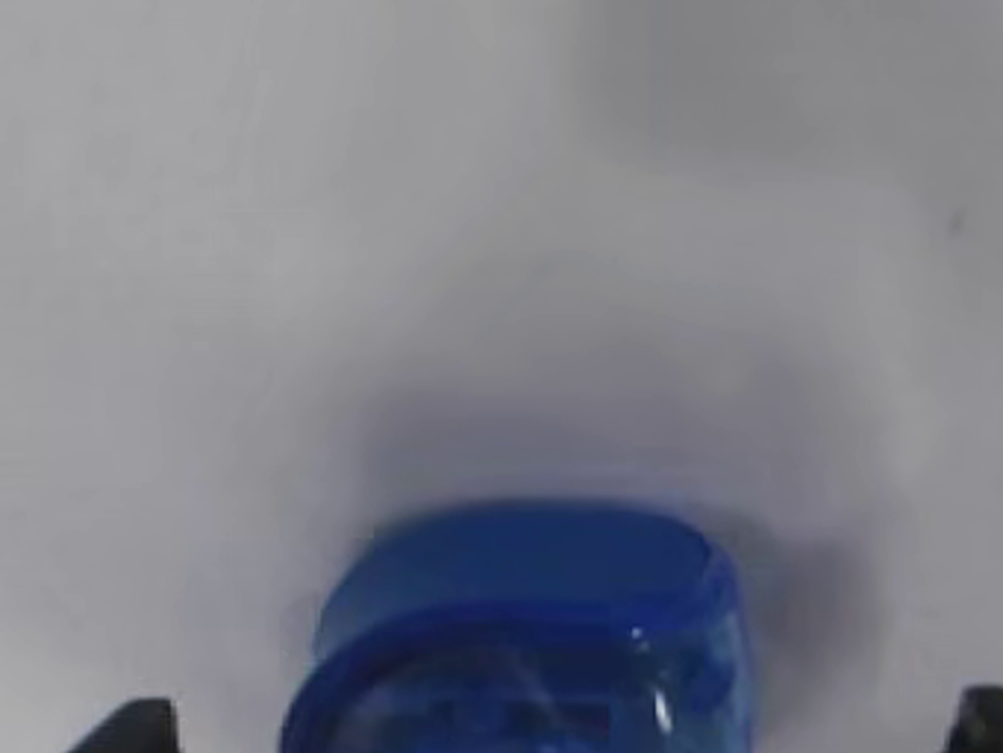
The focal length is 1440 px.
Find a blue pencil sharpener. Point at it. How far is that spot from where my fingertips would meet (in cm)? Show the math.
Where the fingertips would meet: pixel (553, 733), depth ≈ 12.1 cm
Blue pencil sharpener: pixel (519, 730), depth ≈ 12.2 cm
Ahead = object depth − fingertip depth = 12.2 − 12.1 = 0.1 cm
Right of the fingertips ≈ -0.3 cm
Down from the fingertips ≈ 0.0 cm
Straight-line distance = √(ahead² + right² + down²) = √(0.1² + (-0.3)² + 0.0²) = 0.3 cm
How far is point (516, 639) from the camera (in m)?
0.12
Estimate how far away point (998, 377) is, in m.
0.12
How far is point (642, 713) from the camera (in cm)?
12.1
